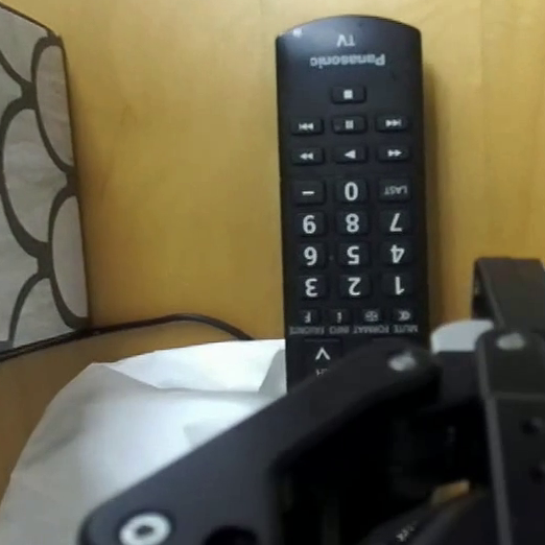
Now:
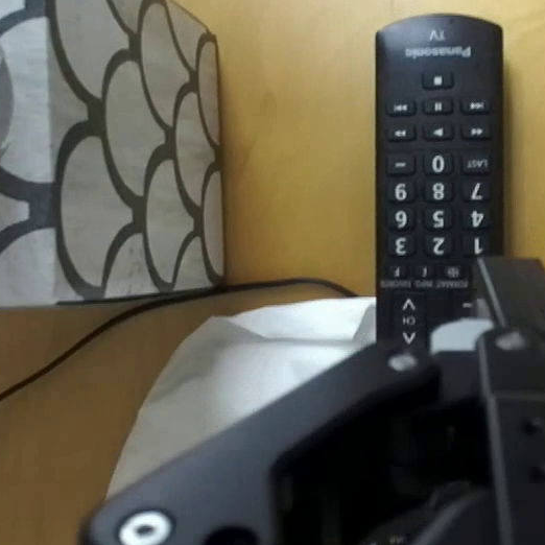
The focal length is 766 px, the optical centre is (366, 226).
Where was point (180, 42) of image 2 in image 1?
[4, 50]
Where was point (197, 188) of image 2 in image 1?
[41, 221]
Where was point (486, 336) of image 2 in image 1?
on the gripper
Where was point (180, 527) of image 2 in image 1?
on the gripper
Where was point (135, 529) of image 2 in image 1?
on the gripper
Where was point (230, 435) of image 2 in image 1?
on the gripper
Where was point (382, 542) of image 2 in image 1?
on the gripper
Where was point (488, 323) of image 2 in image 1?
on the gripper
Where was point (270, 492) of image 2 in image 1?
on the gripper
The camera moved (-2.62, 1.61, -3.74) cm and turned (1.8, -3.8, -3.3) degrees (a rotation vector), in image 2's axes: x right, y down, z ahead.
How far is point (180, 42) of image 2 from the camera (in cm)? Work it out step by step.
Same point in image 1: (4, 50)
Lens distortion: small
Without the rotation = (4, 50) rotated by (-1.8, 3.8, 3.3) degrees = (76, 61)
Disparity in x = 76 − 180 = -104 px
Pixels from centre = 76 − 366 = -290 px
Depth = (focal length × move right − pixels from centre × move ahead) ÷ disparity = (766 × (-2.62) − (-290) × (-3.74)) ÷ (-104) = (-2006.92 − 1084.6) ÷ (-104) = -3091.52 ÷ (-104) = 29.7 cm
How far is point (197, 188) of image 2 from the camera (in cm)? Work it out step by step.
Same point in image 1: (41, 221)
Lens distortion: small
Without the rotation = (41, 221) rotated by (-1.8, 3.8, 3.3) degrees = (100, 228)
Disparity in x = 100 − 197 = -97 px
Pixels from centre = 100 − 366 = -266 px
Depth = (focal length × move right − pixels from centre × move ahead) ÷ disparity = (766 × (-2.62) − (-266) × (-3.74)) ÷ (-97) = (-2006.92 − 994.84) ÷ (-97) = -3001.76 ÷ (-97) = 30.9 cm
